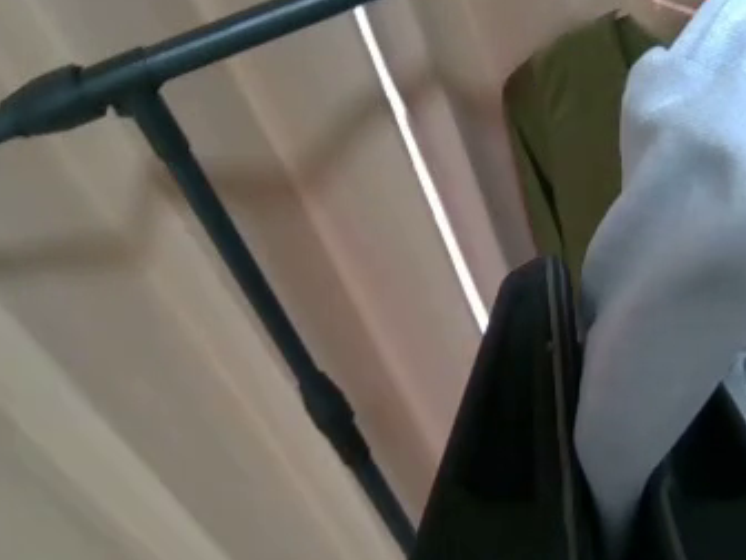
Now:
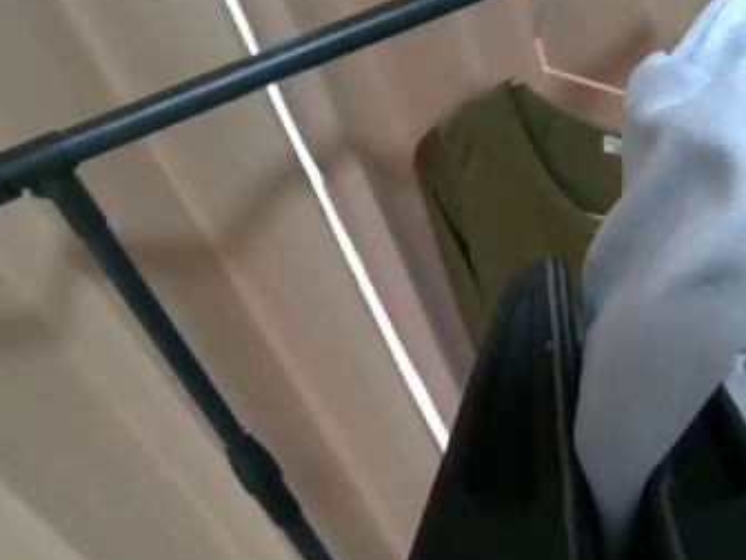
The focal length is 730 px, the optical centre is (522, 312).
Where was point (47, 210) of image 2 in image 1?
[131, 131]
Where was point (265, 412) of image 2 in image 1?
[336, 348]
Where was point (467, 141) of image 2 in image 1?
[561, 77]
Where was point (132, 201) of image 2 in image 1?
[214, 126]
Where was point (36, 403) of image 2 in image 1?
[117, 325]
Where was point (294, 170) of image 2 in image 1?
[378, 101]
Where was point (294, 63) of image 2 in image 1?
out of view
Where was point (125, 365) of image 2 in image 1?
[202, 293]
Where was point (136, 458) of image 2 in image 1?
[210, 386]
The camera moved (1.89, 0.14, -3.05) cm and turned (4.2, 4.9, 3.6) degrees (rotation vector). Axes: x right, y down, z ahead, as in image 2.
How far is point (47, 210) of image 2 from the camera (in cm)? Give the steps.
Same point in image 1: (131, 131)
Lens distortion: small
Without the rotation = (131, 131) rotated by (-4.2, -4.9, -3.6) degrees = (44, 207)
Disparity in x = 44 − 47 = -3 px, too small to triangulate
Estimated depth ≈ 64.7 cm
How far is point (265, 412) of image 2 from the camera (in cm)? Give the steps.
Same point in image 1: (336, 348)
Lens distortion: small
Without the rotation = (336, 348) rotated by (-4.2, -4.9, -3.6) degrees = (271, 418)
Disparity in x = 271 − 265 = 6 px, too small to triangulate
Estimated depth ≈ 81.9 cm
